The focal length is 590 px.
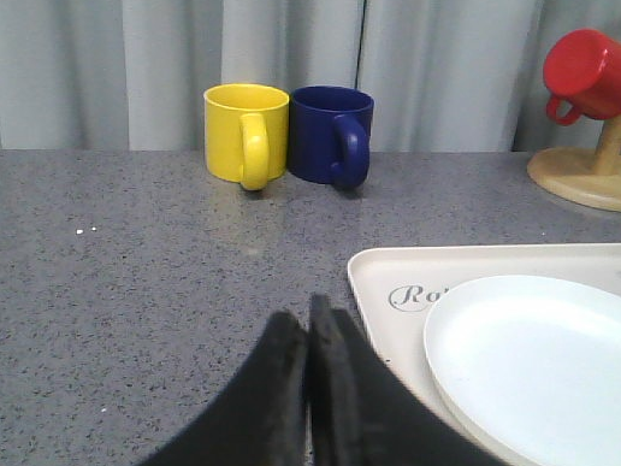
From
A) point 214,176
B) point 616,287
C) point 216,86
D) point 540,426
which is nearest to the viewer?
point 540,426

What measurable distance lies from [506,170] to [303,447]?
0.632 m

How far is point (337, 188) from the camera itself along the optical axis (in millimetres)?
616

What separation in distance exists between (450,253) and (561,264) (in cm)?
9.6

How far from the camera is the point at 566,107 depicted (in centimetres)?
73.6

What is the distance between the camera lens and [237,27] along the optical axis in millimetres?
619

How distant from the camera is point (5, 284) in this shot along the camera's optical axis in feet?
1.439

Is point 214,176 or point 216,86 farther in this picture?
point 216,86

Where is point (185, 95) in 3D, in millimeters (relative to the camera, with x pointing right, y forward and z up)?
(-140, 661, 155)

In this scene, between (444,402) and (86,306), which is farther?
(86,306)

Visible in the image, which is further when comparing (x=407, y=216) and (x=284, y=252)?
(x=407, y=216)

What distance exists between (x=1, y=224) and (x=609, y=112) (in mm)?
567

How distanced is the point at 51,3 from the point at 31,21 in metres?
0.027

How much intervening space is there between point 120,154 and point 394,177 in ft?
1.007

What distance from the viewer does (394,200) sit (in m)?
0.598

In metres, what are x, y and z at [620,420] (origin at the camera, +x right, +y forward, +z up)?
(0.181, 0.353, -0.110)

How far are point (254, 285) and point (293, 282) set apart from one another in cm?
3.0

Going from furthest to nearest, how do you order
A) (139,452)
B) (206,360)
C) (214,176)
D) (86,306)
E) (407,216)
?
(214,176) > (407,216) > (86,306) > (206,360) > (139,452)

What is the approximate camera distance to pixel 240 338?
0.400m

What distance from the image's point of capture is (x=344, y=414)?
0.280 feet

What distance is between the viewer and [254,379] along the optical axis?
9.2 cm

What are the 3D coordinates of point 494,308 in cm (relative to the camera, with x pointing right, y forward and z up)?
(13.4, 43.5, -5.5)

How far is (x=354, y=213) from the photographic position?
570mm
